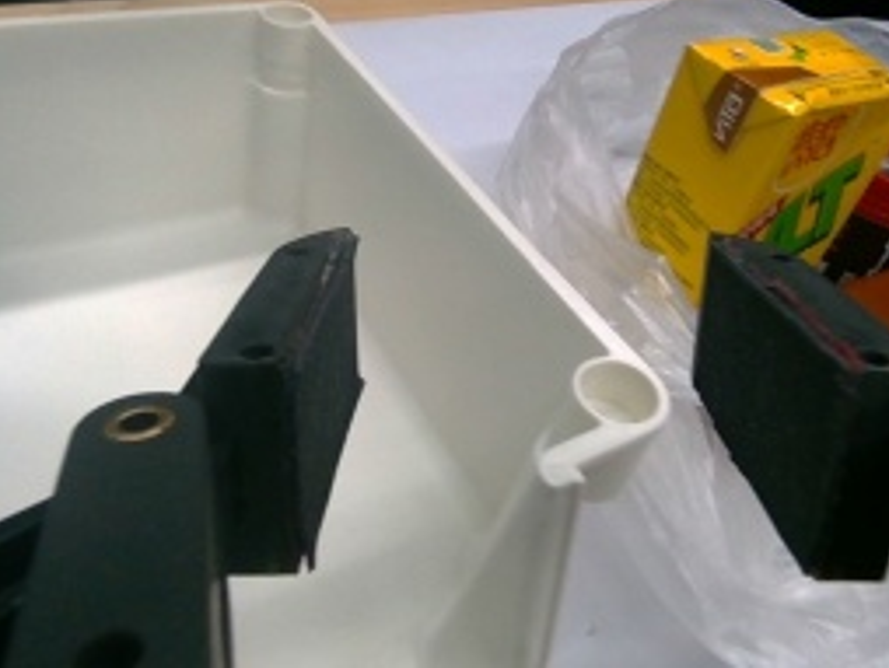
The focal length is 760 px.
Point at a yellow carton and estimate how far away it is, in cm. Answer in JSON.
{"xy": [785, 110], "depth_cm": 19.6}
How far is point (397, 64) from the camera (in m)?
0.41
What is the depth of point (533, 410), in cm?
17.9
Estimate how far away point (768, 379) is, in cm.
8.4
